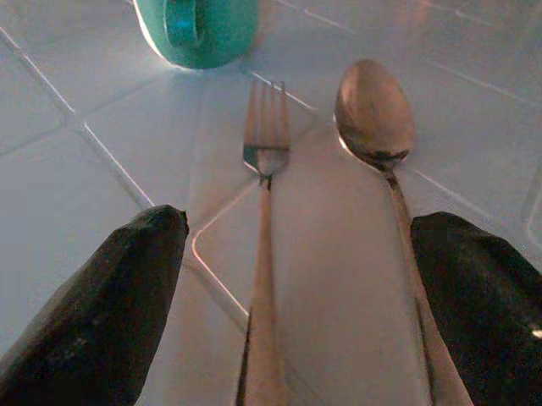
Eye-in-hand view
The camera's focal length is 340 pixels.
the spot at pixel <107, 266> distance from viewpoint (cm)	6.7
line length the spot at pixel <107, 266> to the spot at pixel <273, 244> (cm)	7.5
greater camera distance (the spot at pixel <480, 392>, the spot at pixel <35, 158>)	spot at pixel <35, 158>
nearer to lens (the spot at pixel <247, 175> / the spot at pixel <273, 244>)	spot at pixel <273, 244>
distance from camera to the spot at pixel <254, 129> (cm)	18.4
